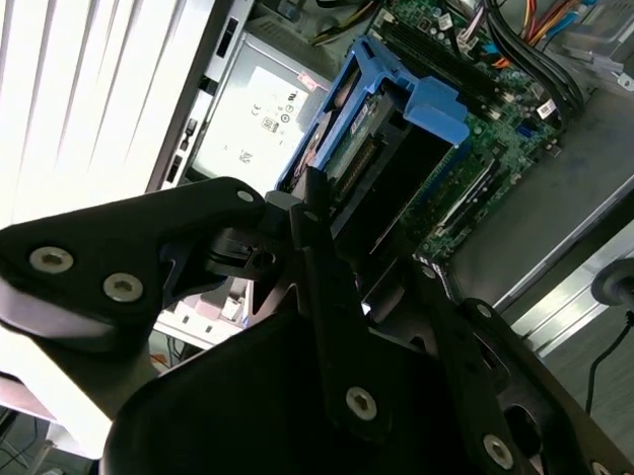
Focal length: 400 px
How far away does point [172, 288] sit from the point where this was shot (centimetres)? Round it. Estimated at 10 cm.
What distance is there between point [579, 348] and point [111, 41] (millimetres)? Just about 2115 mm.
